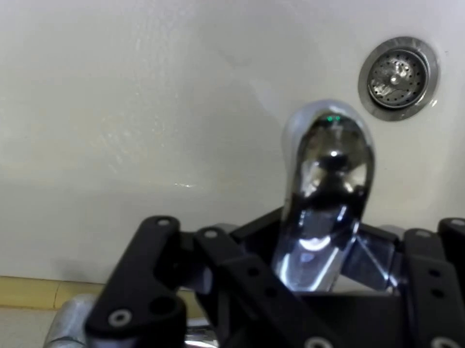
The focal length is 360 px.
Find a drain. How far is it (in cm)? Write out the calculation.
Location: (397, 79)
Edges: (362, 66), (433, 91)
Span in the image = √((433 − 362)² + (91 − 66)²) = 75 px
True span ≈ 10.8 cm
Depth = focal length × true span ÷ span in the image = 360 × 10.8 ÷ 75 = 51.8 cm
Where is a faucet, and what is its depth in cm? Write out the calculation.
Location: (327, 143)
Edges: (285, 193), (366, 199)
Span in the image = √((366 − 285)² + (199 − 193)²) = 81 px
True span ≈ 3.0 cm
Depth = focal length × true span ÷ span in the image = 360 × 3.0 ÷ 81 = 13.3 cm
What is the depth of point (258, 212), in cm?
51.9
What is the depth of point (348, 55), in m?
0.470
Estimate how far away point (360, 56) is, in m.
0.471
